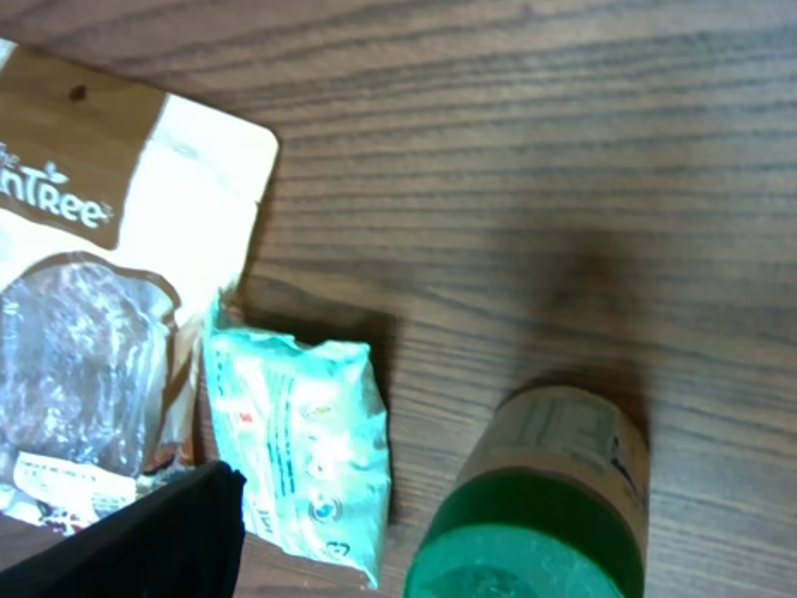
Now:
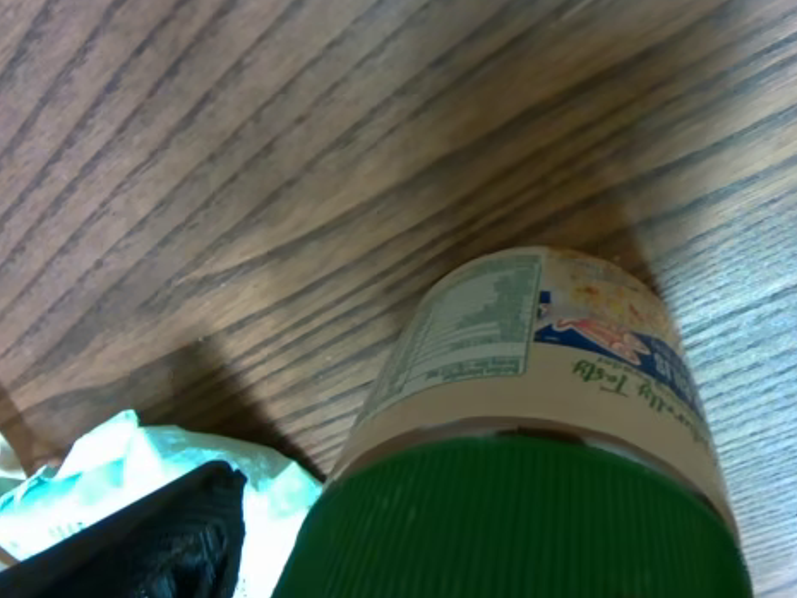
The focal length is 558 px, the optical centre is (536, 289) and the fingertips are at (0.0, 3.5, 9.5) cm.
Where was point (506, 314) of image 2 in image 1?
[600, 440]
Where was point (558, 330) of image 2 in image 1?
[620, 464]
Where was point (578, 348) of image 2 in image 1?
[625, 478]
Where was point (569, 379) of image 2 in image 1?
[620, 490]
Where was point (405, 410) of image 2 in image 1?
[549, 460]
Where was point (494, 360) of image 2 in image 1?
[593, 461]
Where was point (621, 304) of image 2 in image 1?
[641, 463]
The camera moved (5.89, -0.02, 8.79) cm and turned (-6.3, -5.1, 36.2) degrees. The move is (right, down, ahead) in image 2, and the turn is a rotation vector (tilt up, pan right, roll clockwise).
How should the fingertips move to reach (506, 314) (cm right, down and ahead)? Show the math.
In image 1: (600, 440)
Lens distortion: small
Corrected for the turn = (600, 440) rotated by (6.3, 5.1, -36.2) degrees = (705, 300)
Shift in x = 705 − 506 = 199 px
Pixels from centre = 705 − 536 = 169 px
Depth = (focal length × move right − pixels from centre × move ahead) / shift = (558 × 5.89 − 169 × 8.79) / 199 = (3286.62 − 1485.51) / 199 = 1801.11 / 199 = 9.1 cm
Right of the camera = (x − centre x) × depth / focal length = (506 − 536) × 9.1 / 558 = -0.5 cm
Down from the camera = (y − centre y) × depth / focal length = (314 − 289) × 9.1 / 558 = 0.4 cm
From the fingertips = (right, down, depth) − fingertips = (-0.5, 0.4, 9.1) − (0.0, 3.5, 9.5) = (-0.5, -3.1, -0.4) cm
Is that point where the fingertips would close? no
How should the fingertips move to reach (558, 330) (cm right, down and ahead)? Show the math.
In image 1: (620, 464)
Lens distortion: small
Corrected for the turn = (620, 464) rotated by (6.3, 5.1, -36.2) degrees = (736, 308)
Shift in x = 736 − 558 = 178 px
Pixels from centre = 736 − 536 = 200 px
Depth = (focal length × move right − pixels from centre × move ahead) / shift = (558 × 5.89 − 200 × 8.79) / 178 = (3286.62 − 1758) / 178 = 1528.62 / 178 = 8.6 cm
Right of the camera = (x − centre x) × depth / focal length = (558 − 536) × 8.6 / 558 = 0.3 cm
Down from the camera = (y − centre y) × depth / focal length = (330 − 289) × 8.6 / 558 = 0.6 cm
From the fingertips = (right, down, depth) − fingertips = (0.3, 0.6, 8.6) − (0.0, 3.5, 9.5) = (0.3, -2.9, -0.9) cm
Is that point where the fingertips would close? no
